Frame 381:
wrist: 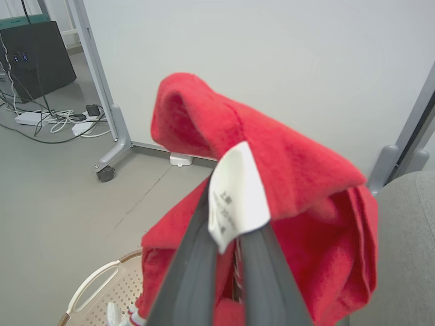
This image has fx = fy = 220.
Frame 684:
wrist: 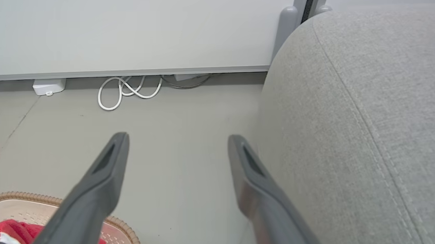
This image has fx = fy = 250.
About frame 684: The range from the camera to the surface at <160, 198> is 20.2 inches.
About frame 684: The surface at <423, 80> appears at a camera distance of 8.9 inches.
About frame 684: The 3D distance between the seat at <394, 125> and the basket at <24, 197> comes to 18.0 inches.
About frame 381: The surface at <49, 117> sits 51.8 inches from the camera.
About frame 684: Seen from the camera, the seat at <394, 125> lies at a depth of 8.0 inches.
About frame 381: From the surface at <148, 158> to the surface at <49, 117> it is 31.1 inches.
